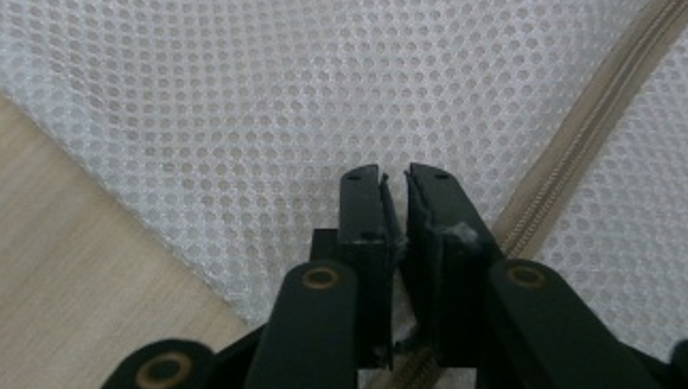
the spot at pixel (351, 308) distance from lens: 6.3cm.
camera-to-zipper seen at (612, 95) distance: 11.7cm.
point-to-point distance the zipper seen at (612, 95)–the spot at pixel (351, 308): 9.6cm.
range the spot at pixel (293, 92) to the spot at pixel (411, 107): 2.9cm.
